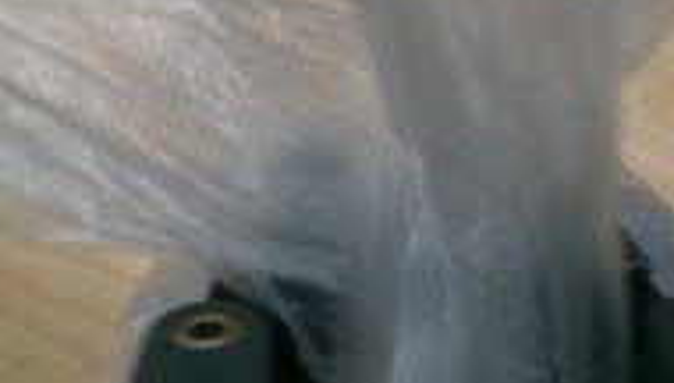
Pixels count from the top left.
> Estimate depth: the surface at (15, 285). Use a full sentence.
The range from the camera to the surface at (15, 285) is 26.7 centimeters.
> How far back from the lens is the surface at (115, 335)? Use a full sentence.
In this image, the depth of the surface at (115, 335) is roughly 25.2 centimeters.
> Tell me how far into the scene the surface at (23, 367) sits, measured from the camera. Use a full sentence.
The distance from the camera to the surface at (23, 367) is 25.1 centimeters.
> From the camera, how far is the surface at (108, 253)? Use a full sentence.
From the viewpoint of this photo, the surface at (108, 253) is 27.0 centimeters away.
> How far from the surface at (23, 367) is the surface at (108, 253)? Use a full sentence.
A straight line from the surface at (108, 253) to the surface at (23, 367) would be 4.5 centimeters long.
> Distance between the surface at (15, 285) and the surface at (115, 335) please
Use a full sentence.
The distance separating the surface at (15, 285) and the surface at (115, 335) is roughly 4.4 centimeters.
